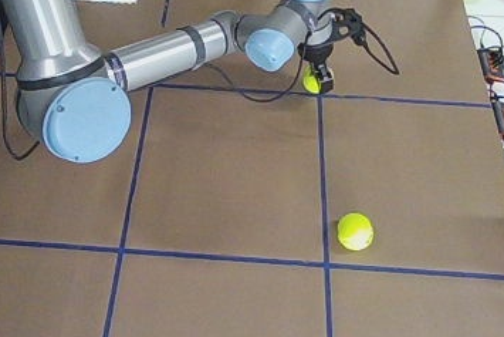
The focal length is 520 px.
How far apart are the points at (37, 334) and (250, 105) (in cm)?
63.7
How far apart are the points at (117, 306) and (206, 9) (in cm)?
77.7
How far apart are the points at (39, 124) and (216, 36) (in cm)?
39.4
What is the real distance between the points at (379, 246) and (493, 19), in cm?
87.2
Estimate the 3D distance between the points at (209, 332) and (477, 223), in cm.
57.5
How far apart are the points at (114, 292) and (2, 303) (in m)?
0.206
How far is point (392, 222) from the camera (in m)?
1.057
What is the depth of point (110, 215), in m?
1.067
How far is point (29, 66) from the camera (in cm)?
66.5
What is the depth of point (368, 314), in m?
0.957
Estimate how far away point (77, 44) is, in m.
0.669
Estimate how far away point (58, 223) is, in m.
1.057
